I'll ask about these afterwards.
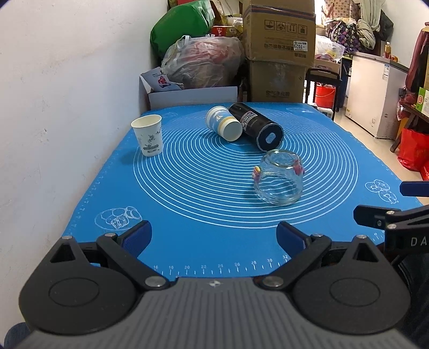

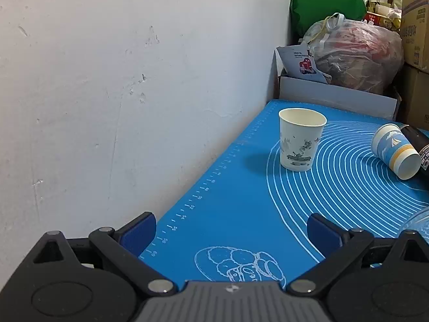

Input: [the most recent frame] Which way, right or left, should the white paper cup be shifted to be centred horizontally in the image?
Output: left
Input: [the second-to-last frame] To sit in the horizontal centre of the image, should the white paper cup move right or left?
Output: right
